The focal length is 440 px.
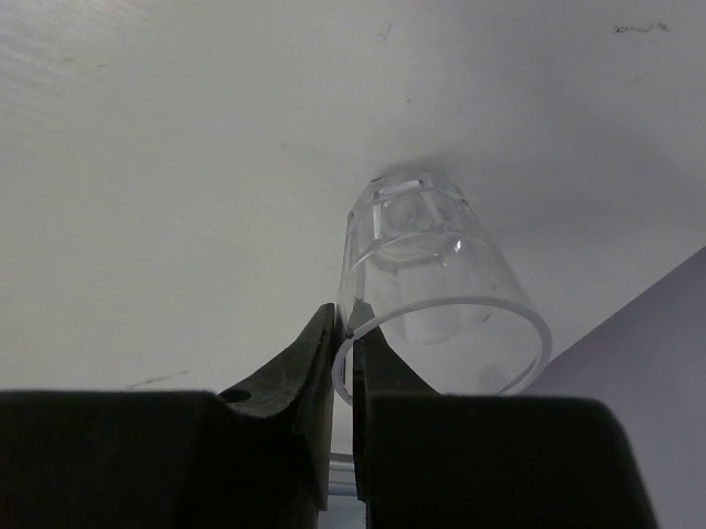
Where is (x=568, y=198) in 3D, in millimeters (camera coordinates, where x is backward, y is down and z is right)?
(-185, -27, 89)

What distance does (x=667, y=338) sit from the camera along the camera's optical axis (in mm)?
261

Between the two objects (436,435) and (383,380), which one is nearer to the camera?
(436,435)

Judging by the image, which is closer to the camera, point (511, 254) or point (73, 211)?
point (73, 211)

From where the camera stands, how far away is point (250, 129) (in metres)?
0.148

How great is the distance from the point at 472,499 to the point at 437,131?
0.143 meters

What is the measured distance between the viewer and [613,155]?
0.171 m

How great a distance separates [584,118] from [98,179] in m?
0.179

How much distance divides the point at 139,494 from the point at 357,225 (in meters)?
0.136

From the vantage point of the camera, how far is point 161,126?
144 millimetres

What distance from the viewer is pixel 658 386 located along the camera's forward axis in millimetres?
261

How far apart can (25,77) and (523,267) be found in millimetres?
208

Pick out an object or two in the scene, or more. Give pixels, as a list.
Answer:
- clear glass [425,276]

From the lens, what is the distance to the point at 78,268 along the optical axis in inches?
7.28

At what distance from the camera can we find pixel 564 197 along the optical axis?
0.604 ft

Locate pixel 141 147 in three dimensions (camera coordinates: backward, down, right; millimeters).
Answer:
(-149, -40, -76)

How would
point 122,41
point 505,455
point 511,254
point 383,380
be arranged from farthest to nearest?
point 511,254 → point 122,41 → point 383,380 → point 505,455

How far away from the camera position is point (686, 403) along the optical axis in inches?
9.69
